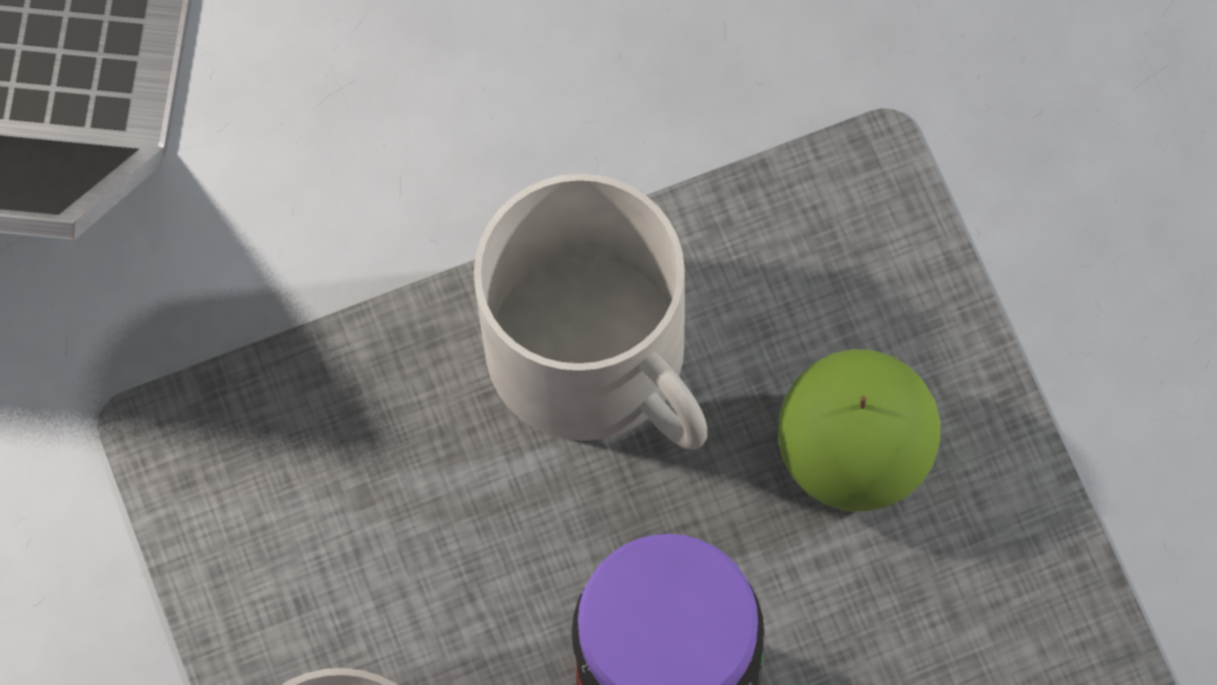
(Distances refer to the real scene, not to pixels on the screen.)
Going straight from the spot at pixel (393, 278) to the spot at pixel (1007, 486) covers one foot.
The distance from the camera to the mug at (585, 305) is five feet.
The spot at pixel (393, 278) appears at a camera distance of five feet.
